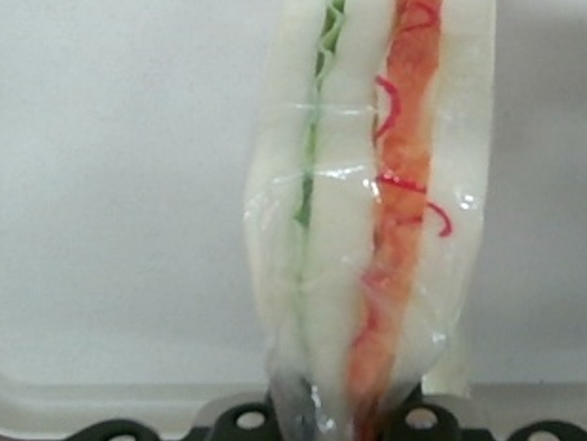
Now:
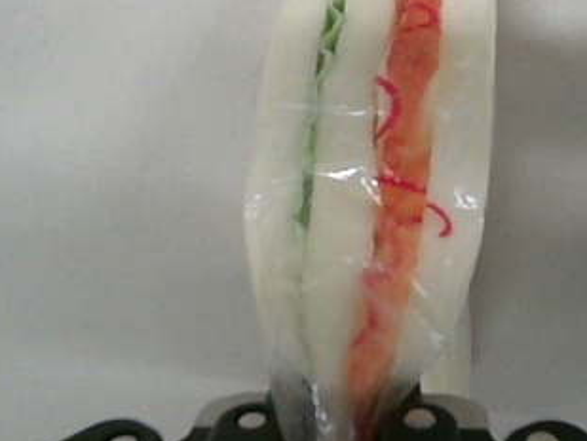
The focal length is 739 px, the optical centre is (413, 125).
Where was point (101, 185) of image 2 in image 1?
[155, 106]
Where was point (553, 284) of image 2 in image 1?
[551, 155]
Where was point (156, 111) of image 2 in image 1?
[197, 36]
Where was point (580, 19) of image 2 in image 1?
out of view
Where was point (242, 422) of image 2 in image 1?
on the gripper
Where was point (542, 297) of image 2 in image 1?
[543, 167]
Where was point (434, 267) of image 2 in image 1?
moved
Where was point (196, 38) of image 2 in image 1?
out of view
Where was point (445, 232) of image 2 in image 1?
moved
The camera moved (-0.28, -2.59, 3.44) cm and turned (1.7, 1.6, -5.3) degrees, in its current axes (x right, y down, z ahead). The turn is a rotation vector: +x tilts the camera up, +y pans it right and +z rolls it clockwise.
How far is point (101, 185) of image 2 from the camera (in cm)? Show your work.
In image 1: (155, 106)
Lens distortion: small
Corrected for the turn = (155, 106) rotated by (-1.7, -1.6, 5.3) degrees = (134, 103)
Disparity in y = 103 - 185 = -82 px
Pixels from centre = 103 - 125 = -22 px
Depth = (focal length * move down - pixels from centre * move ahead) / disparity = (739 * (-2.59) - (-22) * 3.44) / (-82) = (-1914.01 - (-75.68)) / (-82) = -1838.33 / (-82) = 22.4 cm
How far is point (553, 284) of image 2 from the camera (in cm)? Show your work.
In image 1: (551, 155)
Lens distortion: small
Corrected for the turn = (551, 155) rotated by (-1.7, -1.6, 5.3) degrees = (526, 188)
Disparity in y = 188 - 284 = -96 px
Pixels from centre = 188 - 125 = 63 px
Depth = (focal length * move down - pixels from centre * move ahead) / disparity = (739 * (-2.59) - 63 * 3.44) / (-96) = (-1914.01 - 216.72) / (-96) = -2130.73 / (-96) = 22.2 cm
